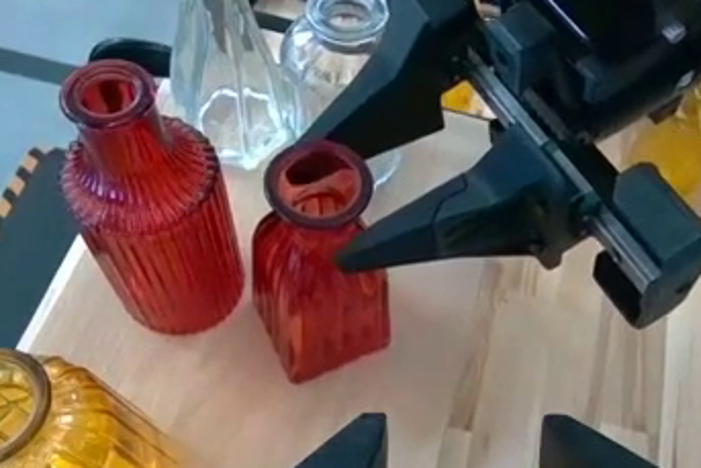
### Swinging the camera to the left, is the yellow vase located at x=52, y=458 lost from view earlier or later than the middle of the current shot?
later

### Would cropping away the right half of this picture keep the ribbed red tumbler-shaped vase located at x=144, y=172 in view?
yes

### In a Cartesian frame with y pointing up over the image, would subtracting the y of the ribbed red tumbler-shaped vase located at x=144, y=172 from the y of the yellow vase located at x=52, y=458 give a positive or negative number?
negative

